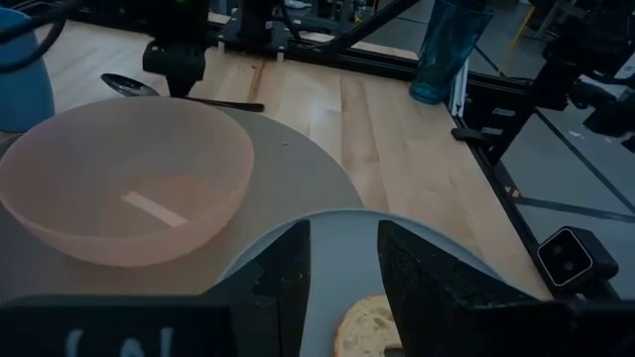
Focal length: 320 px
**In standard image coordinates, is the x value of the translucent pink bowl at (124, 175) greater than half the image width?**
no

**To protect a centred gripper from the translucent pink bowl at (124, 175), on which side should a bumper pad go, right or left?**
left

